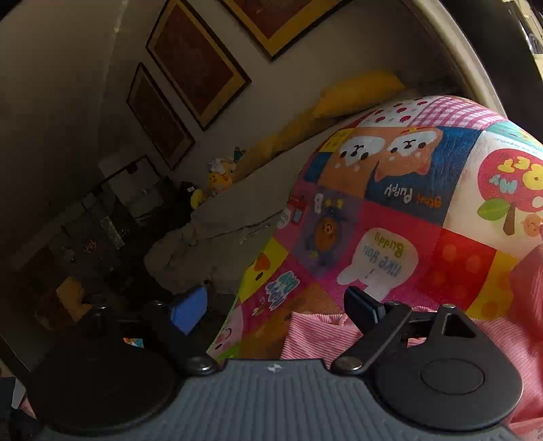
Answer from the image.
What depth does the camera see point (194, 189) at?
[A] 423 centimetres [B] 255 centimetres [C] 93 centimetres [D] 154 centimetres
[B] 255 centimetres
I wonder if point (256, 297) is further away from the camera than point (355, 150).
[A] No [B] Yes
[B] Yes
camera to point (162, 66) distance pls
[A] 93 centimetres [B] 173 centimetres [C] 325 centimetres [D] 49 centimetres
[B] 173 centimetres
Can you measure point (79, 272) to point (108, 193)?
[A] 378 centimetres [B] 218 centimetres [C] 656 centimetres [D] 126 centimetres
[B] 218 centimetres
